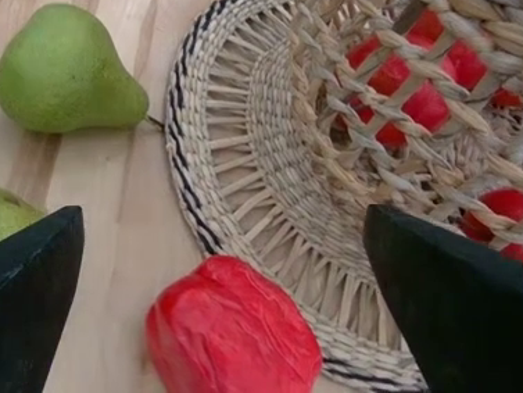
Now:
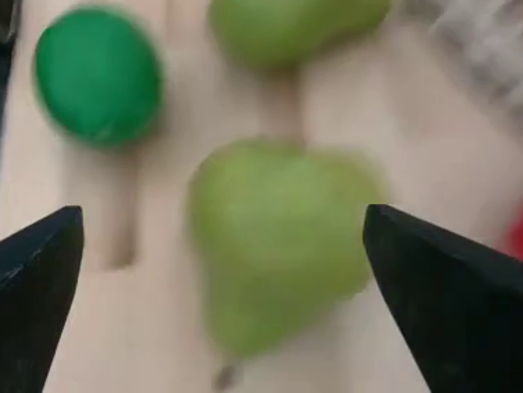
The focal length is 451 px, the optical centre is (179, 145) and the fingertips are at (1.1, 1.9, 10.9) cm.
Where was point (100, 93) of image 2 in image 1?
out of view
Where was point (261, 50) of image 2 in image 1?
[25, 113]
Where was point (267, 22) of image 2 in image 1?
[36, 94]
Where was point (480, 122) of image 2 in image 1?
[176, 228]
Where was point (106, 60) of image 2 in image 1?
out of view
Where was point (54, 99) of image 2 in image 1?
out of view
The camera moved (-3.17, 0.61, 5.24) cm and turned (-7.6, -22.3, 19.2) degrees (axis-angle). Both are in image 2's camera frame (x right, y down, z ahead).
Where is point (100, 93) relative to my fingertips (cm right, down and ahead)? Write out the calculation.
Same point in image 1: out of view, so can't triangulate
Estimated depth ≈ 20.6 cm
Right of the camera = (x − centre x) × depth ÷ focal length = (100 − 179) × 20.6 ÷ 451 = -3.6 cm
Down from the camera = (y − centre y) × depth ÷ focal length = (93 − 145) × 20.6 ÷ 451 = -2.4 cm
From the fingertips = (right, down, depth) − fingertips = (-3.6, -2.4, 20.6) − (1.1, 1.9, 10.9) = (-4.7, -4.3, 9.7) cm
Is that point where the fingertips would close? no
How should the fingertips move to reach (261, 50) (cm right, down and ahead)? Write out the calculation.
Same point in image 1: (25, 113)
Lens distortion: small
With the camera's turn undone = (25, 113) rotated by (7.6, 22.3, -19.2) degrees = (191, 78)
Disparity in x = 191 − 261 = -70 px
Pixels from centre = 191 − 179 = 12 px
Depth = (focal length × move right − pixels from centre × move ahead) ÷ disparity = (451 × (-3.17) − 12 × 5.24) ÷ (-70) = (-1429.67 − 62.88) ÷ (-70) = -1492.55 ÷ (-70) = 21.3 cm
Right of the camera = (x − centre x) × depth ÷ focal length = (261 − 179) × 21.3 ÷ 451 = 3.9 cm
Down from the camera = (y − centre y) × depth ÷ focal length = (50 − 145) × 21.3 ÷ 451 = -4.5 cm
From the fingertips = (right, down, depth) − fingertips = (3.9, -4.5, 21.3) − (1.1, 1.9, 10.9) = (2.8, -6.4, 10.4) cm
Is that point where the fingertips would close? no
